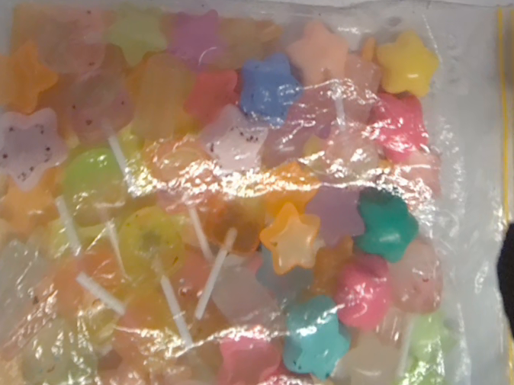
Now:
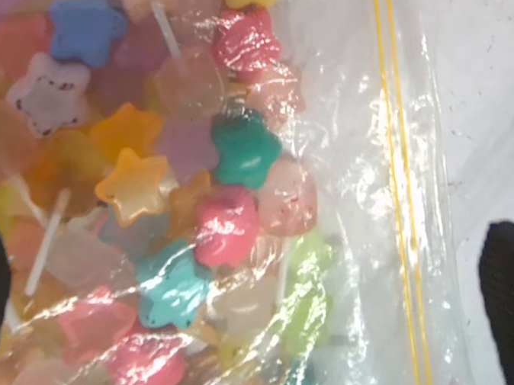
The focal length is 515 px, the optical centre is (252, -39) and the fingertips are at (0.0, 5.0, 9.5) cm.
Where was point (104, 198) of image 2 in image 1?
[266, 244]
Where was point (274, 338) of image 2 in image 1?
out of view
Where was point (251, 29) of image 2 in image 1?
[402, 114]
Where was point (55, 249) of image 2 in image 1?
[220, 282]
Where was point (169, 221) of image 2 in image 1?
[314, 277]
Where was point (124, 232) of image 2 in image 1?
[278, 279]
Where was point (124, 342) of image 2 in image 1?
[272, 381]
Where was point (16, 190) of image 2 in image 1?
[191, 221]
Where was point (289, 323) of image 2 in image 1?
out of view
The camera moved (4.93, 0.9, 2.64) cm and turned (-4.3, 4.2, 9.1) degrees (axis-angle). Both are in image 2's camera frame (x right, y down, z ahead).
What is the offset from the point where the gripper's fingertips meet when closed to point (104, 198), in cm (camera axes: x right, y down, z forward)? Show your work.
Match in image 1: (266, 244)
Lens distortion: small
Without the rotation = (266, 244) rotated by (4.3, -4.2, -9.1) degrees = (268, 193)
Shift in x = 268 - 104 = 164 px
Pixels from centre = 268 - 252 = 16 px
Depth = (focal length * move right - pixels from centre * move ahead) / shift = (515 * 4.93 - 16 * 2.64) / 164 = (2538.95 - 42.24) / 164 = 2496.71 / 164 = 15.2 cm
Right of the camera ≈ -4.4 cm
Down from the camera ≈ 6.6 cm
Offset = (right, down, depth) - fingertips = (-4.4, 6.6, 15.2) - (0.0, 5.0, 9.5) = (-4.4, 1.6, 5.7) cm
Would closing now pinch that exact spot? no
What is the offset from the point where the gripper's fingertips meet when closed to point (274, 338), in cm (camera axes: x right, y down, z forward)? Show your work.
Match in image 1: out of view, so can't triangulate
Estimated depth ≈ 17.0 cm
Right of the camera ≈ 0.8 cm
Down from the camera ≈ 11.7 cm
Offset = (right, down, depth) - fingertips = (0.8, 11.7, 17.0) - (0.0, 5.0, 9.5) = (0.8, 6.7, 7.5) cm
Would closing now pinch that exact spot? no
